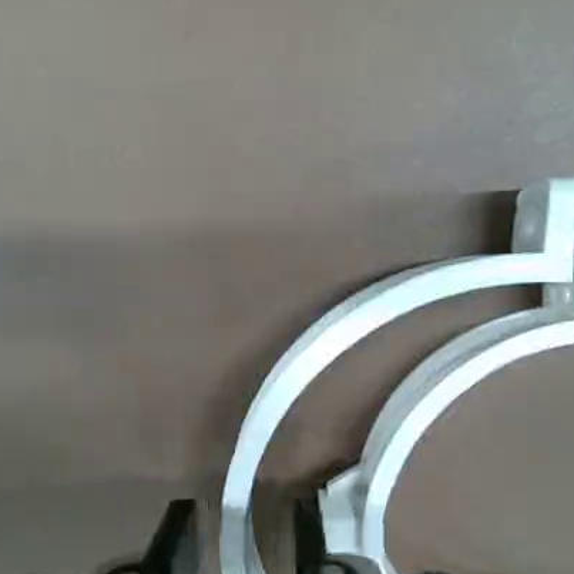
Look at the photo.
[request] how to center the jaws on the small clamp @ (446, 369)? left or right, up or down, how much
Answer in a sentence.
[reply] Jog 55 mm to the right and 44 mm up.
[request] Give the two-axis move, ignoring depth, that centers the gripper on the large clamp @ (277, 398). Tell me briefly.
[reply] 8 mm to the right and 37 mm up.
